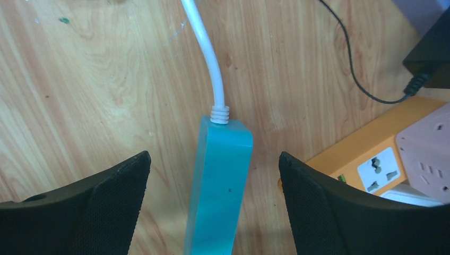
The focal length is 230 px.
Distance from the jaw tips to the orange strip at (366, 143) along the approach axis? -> Still 3.3 cm.
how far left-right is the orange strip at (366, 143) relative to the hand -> It's 12.8 cm to the right.
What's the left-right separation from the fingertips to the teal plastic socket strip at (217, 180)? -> My estimate is 0.3 cm to the right.
